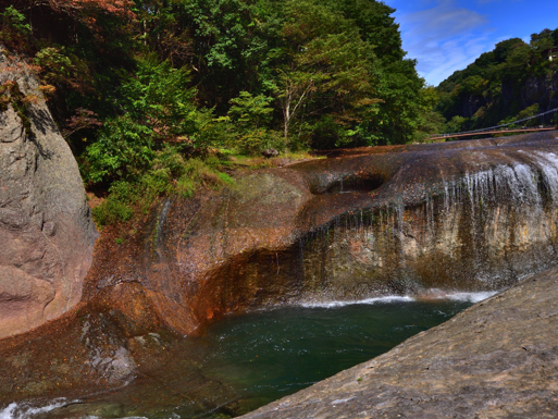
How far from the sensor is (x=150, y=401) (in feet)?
21.3

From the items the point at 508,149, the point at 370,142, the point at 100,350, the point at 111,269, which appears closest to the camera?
the point at 100,350

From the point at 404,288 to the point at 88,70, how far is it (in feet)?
32.3

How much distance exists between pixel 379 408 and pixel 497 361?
49.3 inches

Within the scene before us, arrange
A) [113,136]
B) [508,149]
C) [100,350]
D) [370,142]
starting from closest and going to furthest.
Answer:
[100,350] → [113,136] → [508,149] → [370,142]

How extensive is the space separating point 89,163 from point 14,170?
2453 mm

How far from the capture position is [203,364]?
25.1 ft

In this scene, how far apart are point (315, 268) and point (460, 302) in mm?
3201

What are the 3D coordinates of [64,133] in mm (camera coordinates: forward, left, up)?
(9926, 5790, 2057)

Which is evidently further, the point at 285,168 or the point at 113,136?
the point at 285,168

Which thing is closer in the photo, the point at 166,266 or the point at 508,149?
the point at 166,266

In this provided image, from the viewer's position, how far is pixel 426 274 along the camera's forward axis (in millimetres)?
11001

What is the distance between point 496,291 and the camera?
10.9 m

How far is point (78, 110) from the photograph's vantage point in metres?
9.59

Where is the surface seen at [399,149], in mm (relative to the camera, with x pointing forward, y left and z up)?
(15456, -4009, 2213)

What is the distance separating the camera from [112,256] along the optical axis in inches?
349

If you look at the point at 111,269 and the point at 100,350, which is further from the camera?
the point at 111,269

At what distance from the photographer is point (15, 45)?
857cm

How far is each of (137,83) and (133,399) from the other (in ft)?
27.0

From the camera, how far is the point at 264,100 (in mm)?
14655

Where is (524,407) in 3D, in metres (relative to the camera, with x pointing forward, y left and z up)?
(3.45, -1.66, -1.37)

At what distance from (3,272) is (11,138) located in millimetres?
2889

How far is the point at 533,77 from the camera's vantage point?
230 feet
